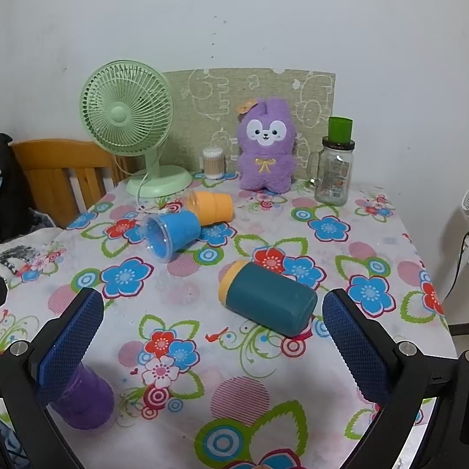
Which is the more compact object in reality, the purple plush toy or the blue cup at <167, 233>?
blue cup
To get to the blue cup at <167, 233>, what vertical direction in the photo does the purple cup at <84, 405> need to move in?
up
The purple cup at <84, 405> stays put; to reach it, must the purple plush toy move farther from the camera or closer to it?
closer
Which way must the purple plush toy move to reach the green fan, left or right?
left
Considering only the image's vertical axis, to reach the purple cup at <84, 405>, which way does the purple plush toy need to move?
down
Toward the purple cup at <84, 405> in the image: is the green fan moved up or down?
down
